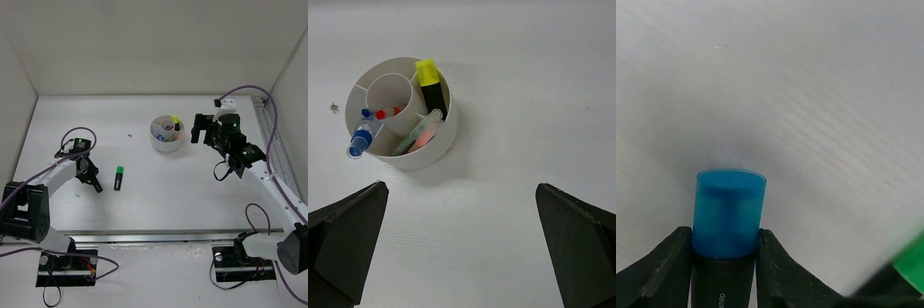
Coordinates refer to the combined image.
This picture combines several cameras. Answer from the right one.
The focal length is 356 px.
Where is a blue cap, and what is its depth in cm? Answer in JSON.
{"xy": [730, 209], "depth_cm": 12.6}
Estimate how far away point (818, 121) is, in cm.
15.4
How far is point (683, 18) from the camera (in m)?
0.129
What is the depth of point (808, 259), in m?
0.185
